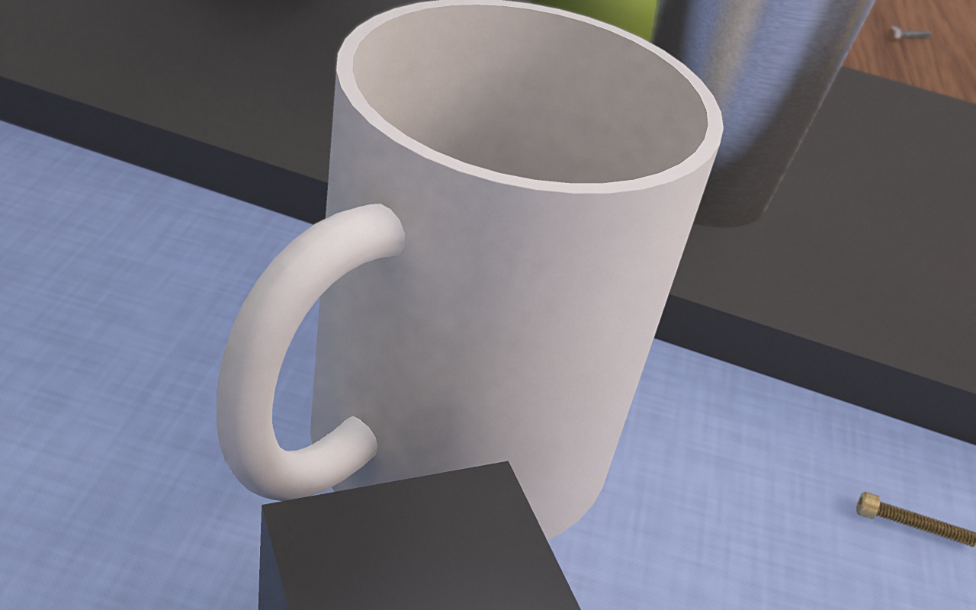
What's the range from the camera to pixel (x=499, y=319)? Around 19 centimetres
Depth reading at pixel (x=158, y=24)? Around 37 centimetres
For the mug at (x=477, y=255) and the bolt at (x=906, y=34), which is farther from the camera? The bolt
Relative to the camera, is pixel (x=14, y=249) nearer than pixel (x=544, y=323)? No
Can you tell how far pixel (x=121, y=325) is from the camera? Around 28 centimetres
